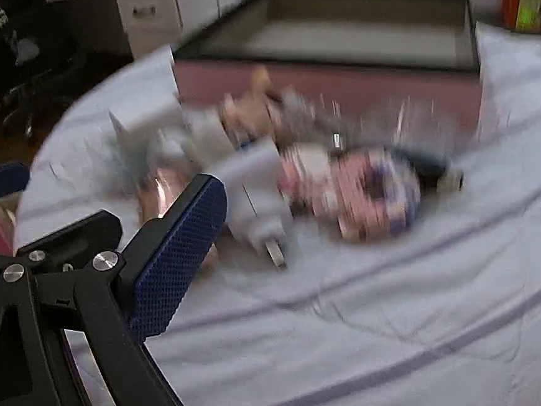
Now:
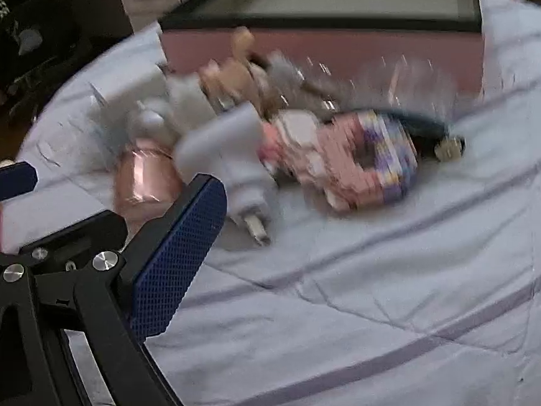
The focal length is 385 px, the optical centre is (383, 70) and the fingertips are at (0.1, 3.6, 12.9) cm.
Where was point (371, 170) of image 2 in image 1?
[379, 202]
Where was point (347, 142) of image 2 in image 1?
[358, 176]
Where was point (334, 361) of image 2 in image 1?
[348, 371]
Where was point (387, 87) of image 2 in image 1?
[393, 126]
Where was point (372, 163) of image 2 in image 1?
[380, 196]
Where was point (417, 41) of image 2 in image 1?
[420, 83]
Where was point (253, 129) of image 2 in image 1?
[272, 163]
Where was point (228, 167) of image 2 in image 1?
[250, 198]
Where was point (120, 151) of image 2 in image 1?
[141, 179]
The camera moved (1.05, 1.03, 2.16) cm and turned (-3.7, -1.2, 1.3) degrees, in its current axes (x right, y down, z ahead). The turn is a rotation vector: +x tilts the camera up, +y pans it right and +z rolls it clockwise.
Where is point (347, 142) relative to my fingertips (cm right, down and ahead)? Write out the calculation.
Match in image 1: (358, 176)
Lens distortion: small
Corrected for the turn = (358, 176) rotated by (3.7, 1.2, -1.3) degrees = (369, 150)
Shift in x = 369 - 347 = 22 px
Pixels from centre = 369 - 383 = -14 px
Depth = (focal length × move right - pixels from centre × move ahead) / shift = (385 × 1.05 - (-14) × 2.16) / 22 = (404.25 - (-30.24)) / 22 = 434.49 / 22 = 19.7 cm
Right of the camera = (x - centre x) × depth / focal length = (347 - 383) × 19.7 / 385 = -1.8 cm
Down from the camera = (y - centre y) × depth / focal length = (142 - 70) × 19.7 / 385 = 3.7 cm
From the fingertips = (right, down, depth) - fingertips = (-1.8, 3.7, 19.7) - (0.1, 3.6, 12.9) = (-1.9, 0.1, 6.8) cm
Would the fingertips close on that exact spot? no
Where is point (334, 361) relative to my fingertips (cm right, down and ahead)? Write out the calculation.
Match in image 1: (348, 371)
Lens distortion: too large to triangulate
Depth by eye ≈ 11.9 cm
Right of the camera ≈ -1.9 cm
Down from the camera ≈ 11.5 cm
From the fingertips = (right, down, depth) - fingertips = (-1.9, 11.5, 11.9) - (0.1, 3.6, 12.9) = (-2.0, 7.9, -1.0) cm
Would the fingertips close on that exact spot? no
